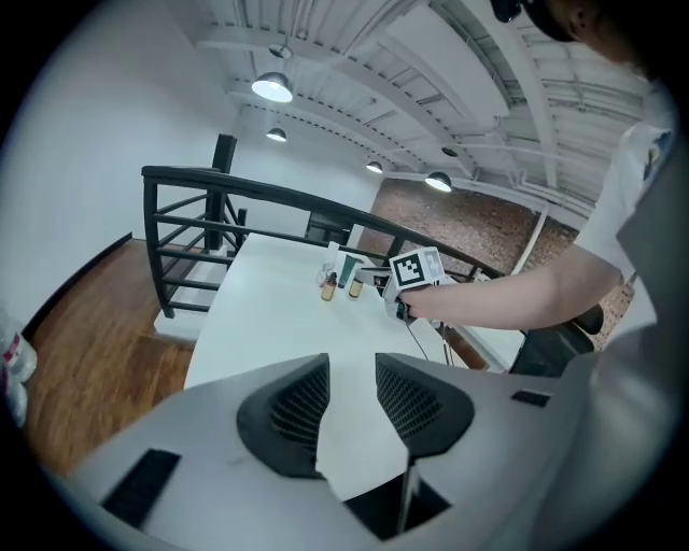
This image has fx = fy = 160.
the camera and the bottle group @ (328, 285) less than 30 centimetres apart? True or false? false
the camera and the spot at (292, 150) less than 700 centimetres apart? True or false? true
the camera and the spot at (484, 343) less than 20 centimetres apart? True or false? false
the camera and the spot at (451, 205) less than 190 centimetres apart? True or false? false
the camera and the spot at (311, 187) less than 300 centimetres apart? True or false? false
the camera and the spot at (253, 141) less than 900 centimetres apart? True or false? true
